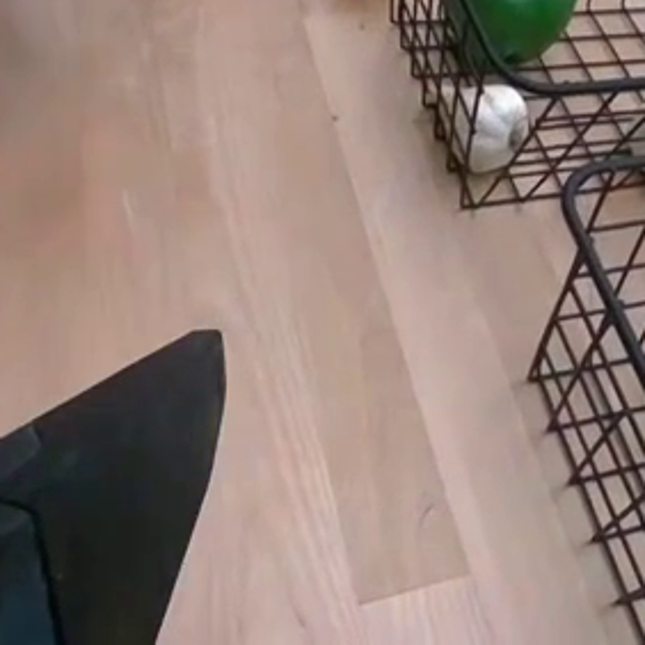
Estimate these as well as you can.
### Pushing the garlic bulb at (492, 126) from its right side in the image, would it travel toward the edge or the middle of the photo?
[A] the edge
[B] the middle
[B] the middle

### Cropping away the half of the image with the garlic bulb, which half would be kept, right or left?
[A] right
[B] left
[B] left

